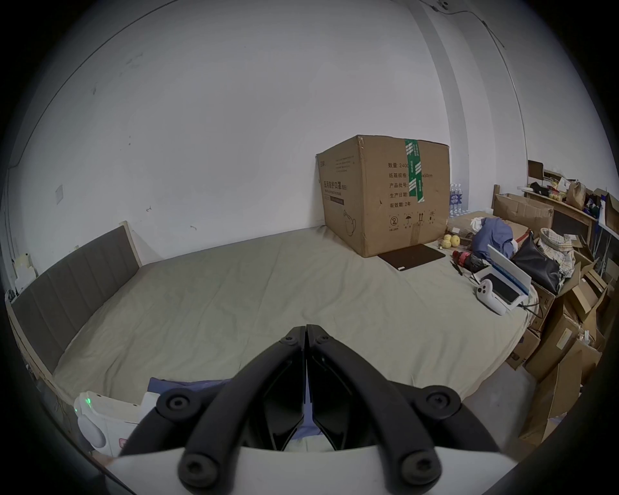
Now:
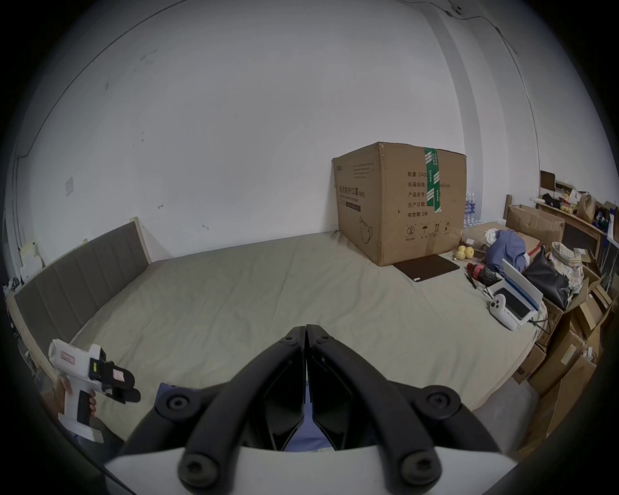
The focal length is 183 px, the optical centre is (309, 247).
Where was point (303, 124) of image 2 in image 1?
[285, 121]
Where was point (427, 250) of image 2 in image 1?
[412, 240]
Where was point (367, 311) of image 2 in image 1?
[350, 301]
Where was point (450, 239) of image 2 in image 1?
[435, 228]
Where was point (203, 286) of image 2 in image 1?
[191, 285]
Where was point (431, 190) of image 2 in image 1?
[413, 181]
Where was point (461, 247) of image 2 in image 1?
[447, 236]
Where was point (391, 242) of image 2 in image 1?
[374, 233]
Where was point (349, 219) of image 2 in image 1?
[334, 213]
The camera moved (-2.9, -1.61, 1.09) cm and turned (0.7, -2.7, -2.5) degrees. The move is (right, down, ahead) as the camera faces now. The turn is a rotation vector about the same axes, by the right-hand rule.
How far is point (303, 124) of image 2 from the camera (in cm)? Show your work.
Same point in image 1: (285, 121)
Lens distortion: too large to triangulate
Depth ≈ 100.4 cm
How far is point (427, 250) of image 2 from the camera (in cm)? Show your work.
Same point in image 1: (412, 240)
Lens distortion: too large to triangulate
Depth ≈ 75.1 cm
